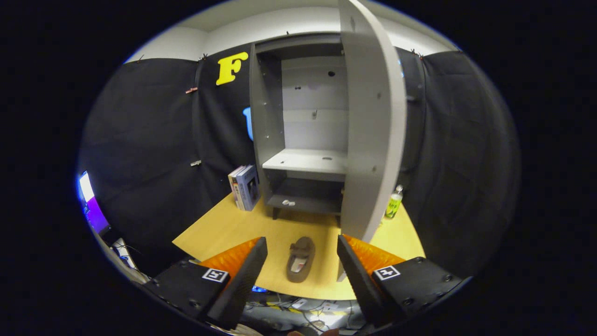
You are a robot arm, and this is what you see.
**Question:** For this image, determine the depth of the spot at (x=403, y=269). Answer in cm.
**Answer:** Roughly 6.1 centimeters.

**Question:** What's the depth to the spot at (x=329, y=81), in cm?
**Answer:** About 61.7 centimeters.

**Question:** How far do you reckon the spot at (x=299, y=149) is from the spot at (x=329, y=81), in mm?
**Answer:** It comes to 446 millimeters.

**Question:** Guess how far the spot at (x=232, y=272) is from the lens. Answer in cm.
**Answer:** It's roughly 7.6 centimeters from the lens.

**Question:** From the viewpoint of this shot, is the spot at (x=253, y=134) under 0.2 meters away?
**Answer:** No

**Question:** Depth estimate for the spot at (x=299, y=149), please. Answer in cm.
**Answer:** Its depth is about 80.5 centimeters.

